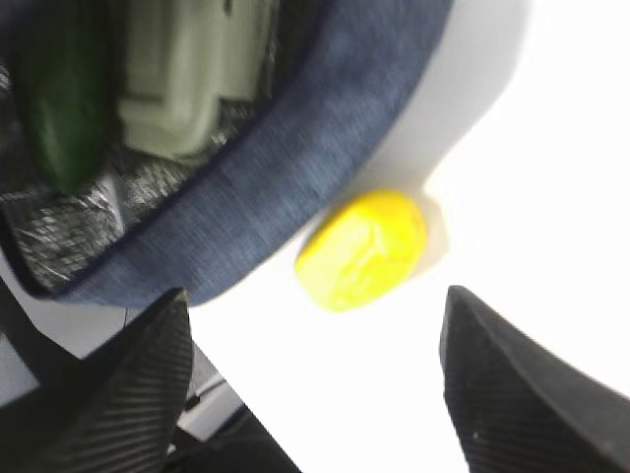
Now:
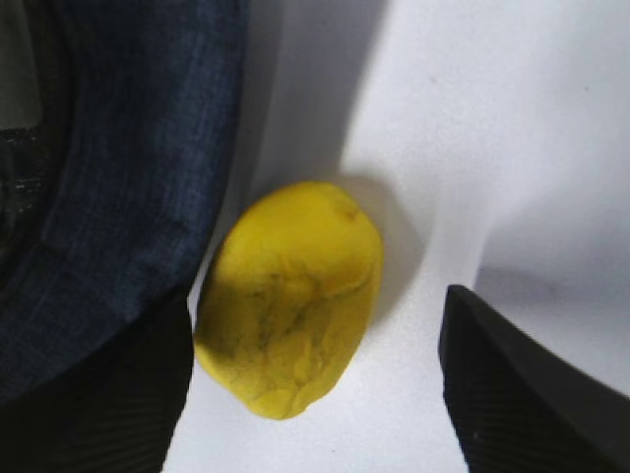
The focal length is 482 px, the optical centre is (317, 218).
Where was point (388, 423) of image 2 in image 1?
[370, 347]
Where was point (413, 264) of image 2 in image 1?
[426, 262]
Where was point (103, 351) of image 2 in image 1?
on the gripper
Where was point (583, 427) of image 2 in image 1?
on the gripper
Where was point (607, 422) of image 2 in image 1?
on the gripper
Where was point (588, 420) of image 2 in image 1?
on the gripper
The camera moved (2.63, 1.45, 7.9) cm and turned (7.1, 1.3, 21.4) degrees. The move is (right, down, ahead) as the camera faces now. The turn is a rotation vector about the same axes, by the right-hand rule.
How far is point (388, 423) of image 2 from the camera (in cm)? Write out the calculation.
In image 1: (370, 347)
Lens distortion: small
With the camera's turn undone = (370, 347) rotated by (-7.1, -1.3, -21.4) degrees = (417, 384)
Shift in y = 384 − 423 = -39 px
Pixels from centre = 384 − 218 = 166 px
Depth = (focal length × move down − pixels from centre × move ahead) ÷ shift = (482 × 1.45 − 166 × 7.9) ÷ (-39) = (698.9 − 1311.4) ÷ (-39) = -612.5 ÷ (-39) = 15.7 cm
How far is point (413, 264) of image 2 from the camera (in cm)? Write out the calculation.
In image 1: (426, 262)
Lens distortion: small
With the camera's turn undone = (426, 262) rotated by (-7.1, -1.3, -21.4) degrees = (436, 280)
Shift in x = 436 − 413 = 23 px
Pixels from centre = 436 − 317 = 119 px
Depth = (focal length × move right − pixels from centre × move ahead) ÷ shift = (482 × 2.63 − 119 × 7.9) ÷ 23 = (1267.66 − 940.1) ÷ 23 = 327.56 ÷ 23 = 14.2 cm
